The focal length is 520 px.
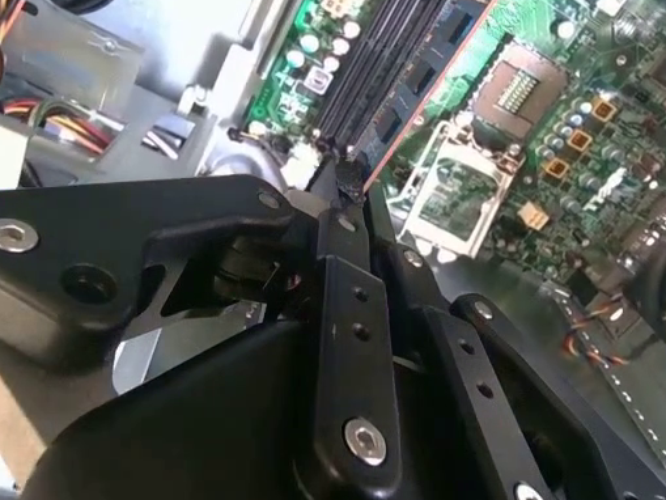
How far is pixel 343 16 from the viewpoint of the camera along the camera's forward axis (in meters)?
0.235

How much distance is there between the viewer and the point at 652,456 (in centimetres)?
24.2

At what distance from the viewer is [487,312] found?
0.116 metres

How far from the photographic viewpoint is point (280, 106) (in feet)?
0.864

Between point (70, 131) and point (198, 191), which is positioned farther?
point (70, 131)

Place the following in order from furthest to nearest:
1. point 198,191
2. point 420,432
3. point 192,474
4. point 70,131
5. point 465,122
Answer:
point 465,122, point 70,131, point 198,191, point 420,432, point 192,474

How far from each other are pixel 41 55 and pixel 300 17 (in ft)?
0.374

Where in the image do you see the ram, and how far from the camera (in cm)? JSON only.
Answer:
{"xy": [433, 77], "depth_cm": 14.9}

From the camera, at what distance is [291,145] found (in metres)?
0.274

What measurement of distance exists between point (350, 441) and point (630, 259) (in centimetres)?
31.7

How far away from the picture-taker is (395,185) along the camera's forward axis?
0.287m

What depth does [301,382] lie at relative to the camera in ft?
0.250

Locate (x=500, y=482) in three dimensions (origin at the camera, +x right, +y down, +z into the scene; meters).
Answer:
(0.021, 0.030, 0.067)

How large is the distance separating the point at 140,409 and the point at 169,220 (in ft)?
0.120

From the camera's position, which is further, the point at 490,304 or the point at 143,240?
the point at 490,304

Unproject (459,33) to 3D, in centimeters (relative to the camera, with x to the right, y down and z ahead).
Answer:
(3.6, -6.2, 14.6)

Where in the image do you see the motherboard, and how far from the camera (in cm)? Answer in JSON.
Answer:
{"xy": [593, 110], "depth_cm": 26.6}

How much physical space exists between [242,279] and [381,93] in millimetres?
175

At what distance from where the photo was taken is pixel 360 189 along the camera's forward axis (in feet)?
0.489
